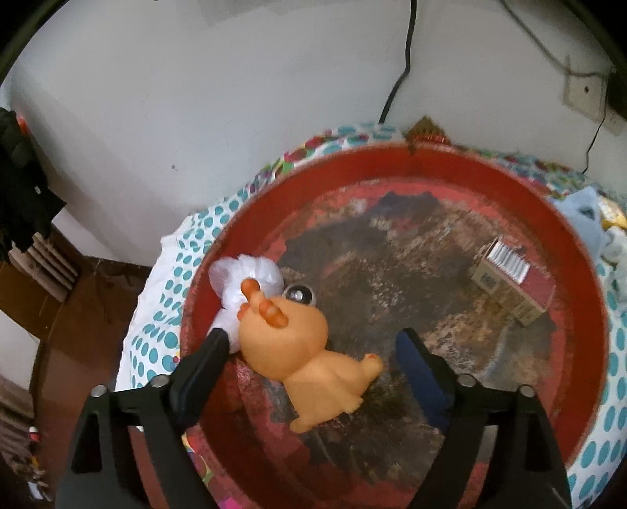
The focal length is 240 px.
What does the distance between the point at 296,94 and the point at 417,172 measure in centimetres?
20.6

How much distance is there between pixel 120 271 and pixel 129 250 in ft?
1.376

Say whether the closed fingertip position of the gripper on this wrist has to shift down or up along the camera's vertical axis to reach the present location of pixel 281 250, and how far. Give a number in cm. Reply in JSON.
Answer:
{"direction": "up", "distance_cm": 4.8}

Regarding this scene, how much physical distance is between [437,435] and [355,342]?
8.4 cm

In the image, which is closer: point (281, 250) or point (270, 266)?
point (270, 266)

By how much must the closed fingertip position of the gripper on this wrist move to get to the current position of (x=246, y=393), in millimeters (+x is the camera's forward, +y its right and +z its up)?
(15, -45, -53)

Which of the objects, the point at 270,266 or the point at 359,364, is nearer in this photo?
the point at 359,364

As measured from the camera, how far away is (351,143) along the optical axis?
251 millimetres

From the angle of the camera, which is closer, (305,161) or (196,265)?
(305,161)

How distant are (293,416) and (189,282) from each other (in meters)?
0.372

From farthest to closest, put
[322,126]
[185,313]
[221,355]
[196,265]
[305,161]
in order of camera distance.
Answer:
1. [196,265]
2. [322,126]
3. [305,161]
4. [185,313]
5. [221,355]

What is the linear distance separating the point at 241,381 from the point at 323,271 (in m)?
0.104

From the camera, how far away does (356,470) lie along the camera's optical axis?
0.103 meters

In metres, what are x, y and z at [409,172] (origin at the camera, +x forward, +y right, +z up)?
(0.224, 0.101, 0.098)

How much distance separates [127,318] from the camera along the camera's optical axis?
1.088 m

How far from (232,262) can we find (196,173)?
1.323ft

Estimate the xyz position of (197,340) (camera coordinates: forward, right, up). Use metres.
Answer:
(0.144, -0.078, -0.051)

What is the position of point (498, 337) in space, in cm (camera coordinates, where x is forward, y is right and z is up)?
(12.6, 12.9, -5.0)

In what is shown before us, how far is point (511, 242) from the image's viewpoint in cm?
16.2

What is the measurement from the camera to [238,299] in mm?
147

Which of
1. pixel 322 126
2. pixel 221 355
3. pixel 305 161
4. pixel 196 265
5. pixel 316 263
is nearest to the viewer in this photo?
pixel 221 355

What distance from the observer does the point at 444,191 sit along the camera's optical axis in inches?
8.28

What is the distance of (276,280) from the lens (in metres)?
0.165

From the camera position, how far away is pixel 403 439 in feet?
0.356

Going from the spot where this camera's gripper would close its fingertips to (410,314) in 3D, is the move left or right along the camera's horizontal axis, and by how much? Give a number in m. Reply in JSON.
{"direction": "right", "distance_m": 0.068}

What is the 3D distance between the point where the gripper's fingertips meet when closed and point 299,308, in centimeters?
1.5

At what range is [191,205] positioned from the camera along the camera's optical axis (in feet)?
1.806
